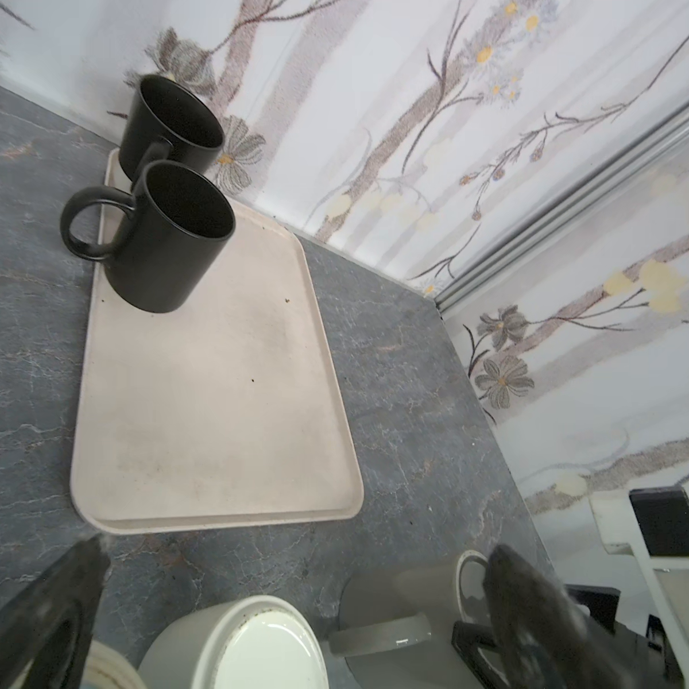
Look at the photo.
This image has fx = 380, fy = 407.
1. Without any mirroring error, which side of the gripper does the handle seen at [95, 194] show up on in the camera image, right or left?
Left.
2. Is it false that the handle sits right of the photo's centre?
Yes.
